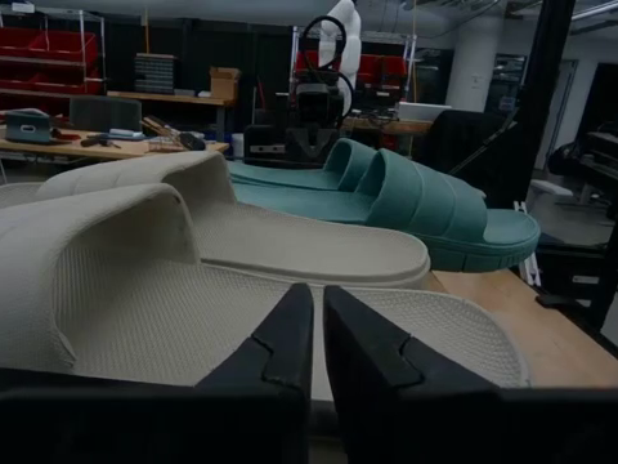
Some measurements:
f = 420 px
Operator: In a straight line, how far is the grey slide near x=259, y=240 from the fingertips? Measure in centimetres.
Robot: Approximately 13.3 cm
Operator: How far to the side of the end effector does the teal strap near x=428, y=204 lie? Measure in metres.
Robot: Right 0.088 m
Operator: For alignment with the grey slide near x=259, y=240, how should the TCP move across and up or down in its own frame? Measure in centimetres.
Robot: Left 2.1 cm and down 2.9 cm
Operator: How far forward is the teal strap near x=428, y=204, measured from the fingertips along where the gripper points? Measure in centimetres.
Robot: Approximately 16.9 cm
